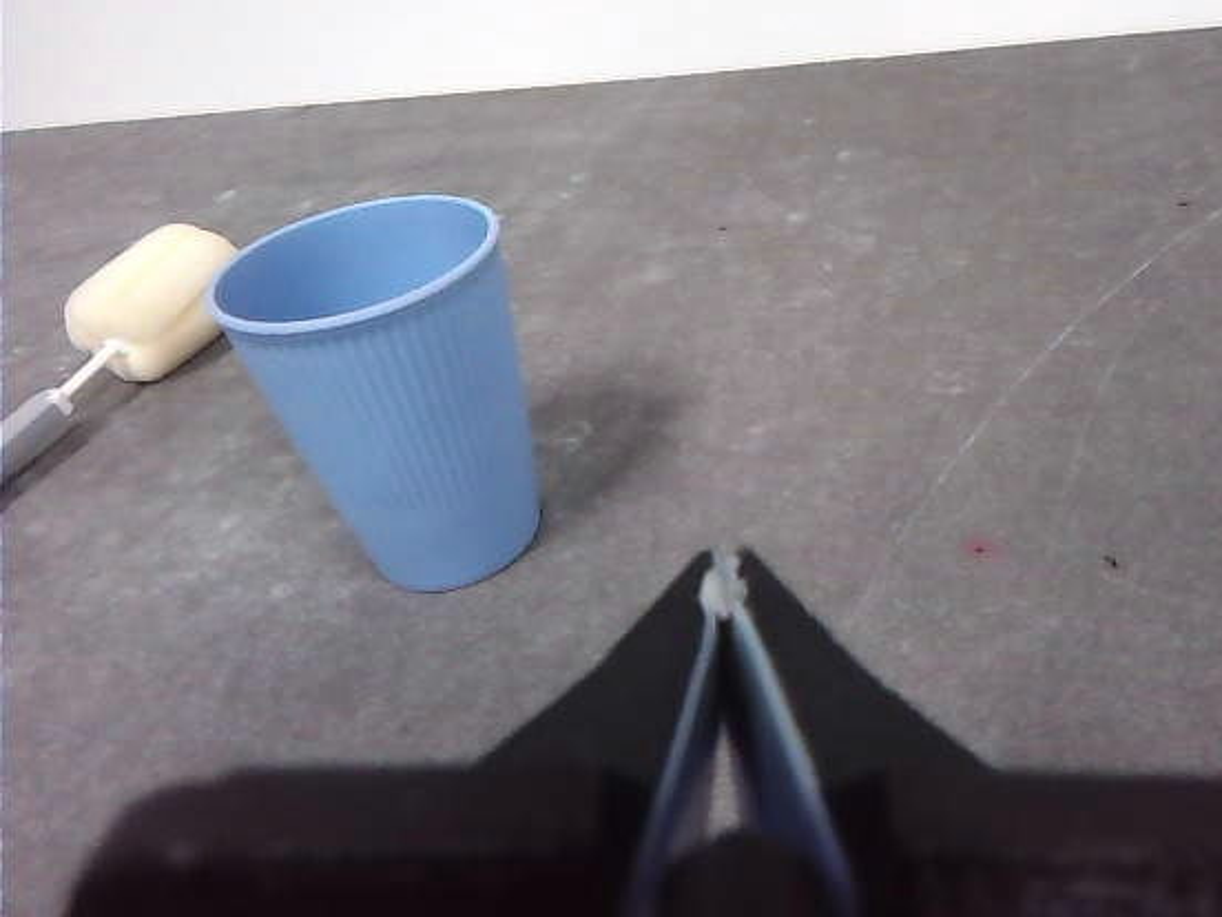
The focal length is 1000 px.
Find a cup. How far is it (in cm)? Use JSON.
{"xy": [366, 313], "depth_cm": 25.2}
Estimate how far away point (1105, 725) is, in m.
0.248
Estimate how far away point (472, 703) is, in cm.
28.1
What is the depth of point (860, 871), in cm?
6.6
